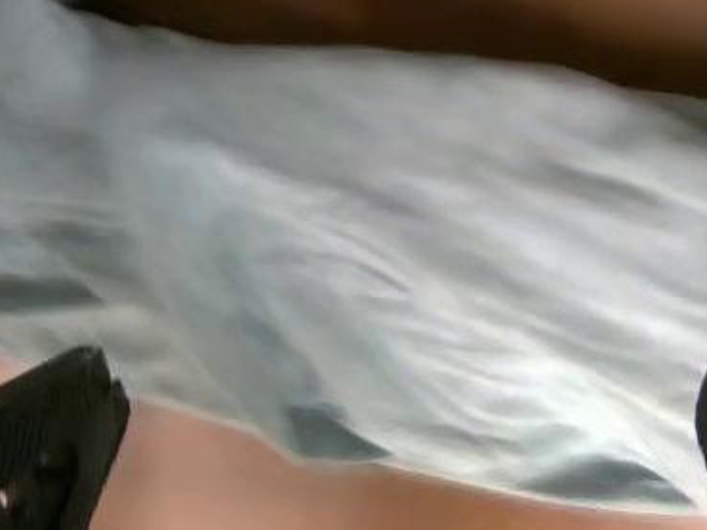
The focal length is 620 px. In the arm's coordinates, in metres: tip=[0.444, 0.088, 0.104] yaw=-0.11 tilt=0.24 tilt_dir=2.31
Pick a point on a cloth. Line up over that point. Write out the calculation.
Cloth: at (420, 260)
Where the gripper would land: (459, 268)
Gap right in the image ≈ -0.010 m
Gap up in the image ≈ 0.002 m
Image right, in the arm's axes = (cos(yaw), sin(yaw)) = (cos(-0.11), sin(-0.11)) = (0.994, -0.110)
Image up, in the arm's axes = (-sin(yaw), cos(yaw)) = (0.110, 0.994)
Move = gap right * image right + gap up * image up = -0.010 * (0.994, -0.110) + 0.002 * (0.110, 0.994) = (-0.010, 0.003) m
Target = tip + move = (0.444, 0.088) + (-0.010, 0.003) = (0.434, 0.091) m
Length of the move = sqrt((-0.010)^2 + 0.003^2) = 0.010 m
Already lined up (within 0.02 m)? 0.010 < 0.02, so yes
